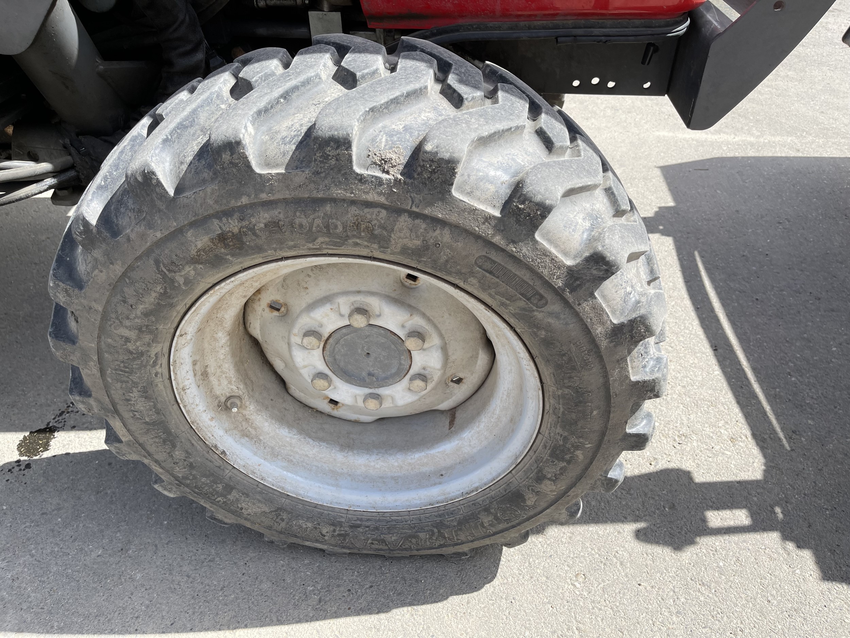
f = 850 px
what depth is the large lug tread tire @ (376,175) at Roughly 95.4 cm.
